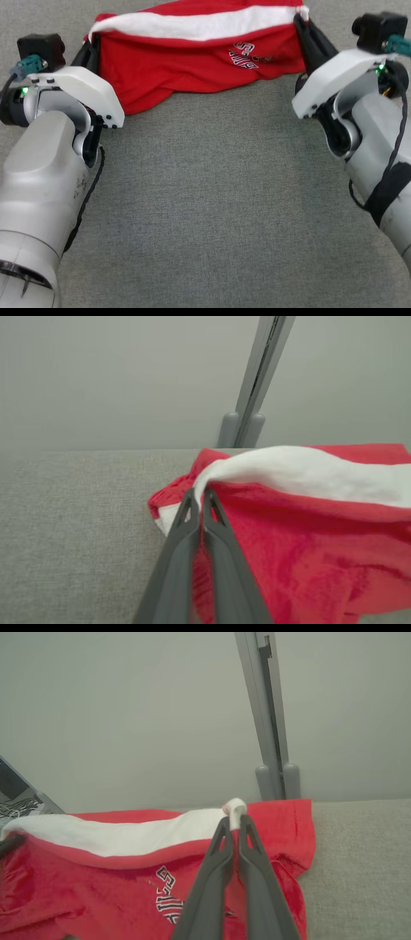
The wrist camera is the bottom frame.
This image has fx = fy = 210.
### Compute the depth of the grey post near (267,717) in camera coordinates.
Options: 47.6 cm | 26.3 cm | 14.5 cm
47.6 cm

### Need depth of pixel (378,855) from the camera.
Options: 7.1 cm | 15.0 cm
15.0 cm

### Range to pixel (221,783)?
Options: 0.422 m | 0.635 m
0.635 m

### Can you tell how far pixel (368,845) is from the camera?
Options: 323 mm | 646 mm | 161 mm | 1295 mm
161 mm

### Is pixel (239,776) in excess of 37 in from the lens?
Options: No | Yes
No

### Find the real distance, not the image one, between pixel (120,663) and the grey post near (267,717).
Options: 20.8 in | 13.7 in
13.7 in

